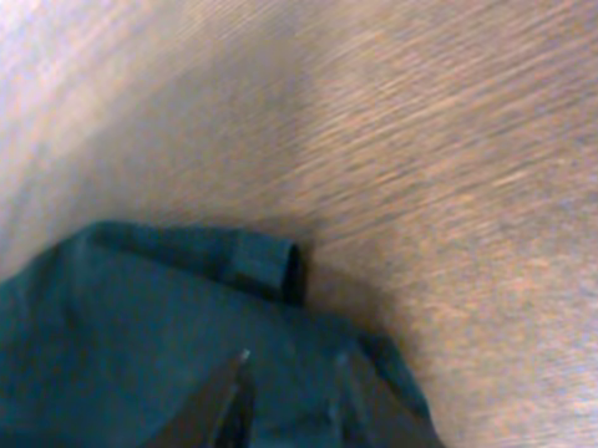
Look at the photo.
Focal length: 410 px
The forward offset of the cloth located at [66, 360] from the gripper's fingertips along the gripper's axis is 8 cm.
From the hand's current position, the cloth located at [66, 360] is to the left.
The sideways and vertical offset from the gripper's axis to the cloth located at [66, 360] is 11 cm left and 8 cm down.
